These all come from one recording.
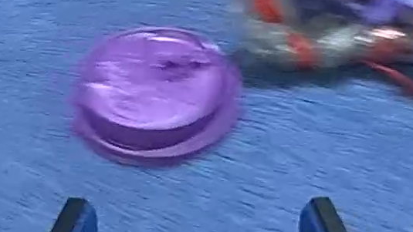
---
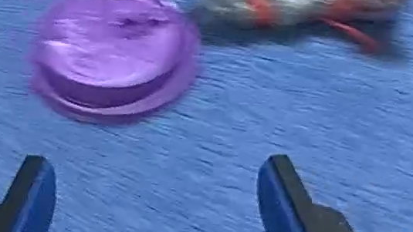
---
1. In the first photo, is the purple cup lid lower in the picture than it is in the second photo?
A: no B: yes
B: yes
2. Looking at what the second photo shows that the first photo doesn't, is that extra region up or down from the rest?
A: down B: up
A: down
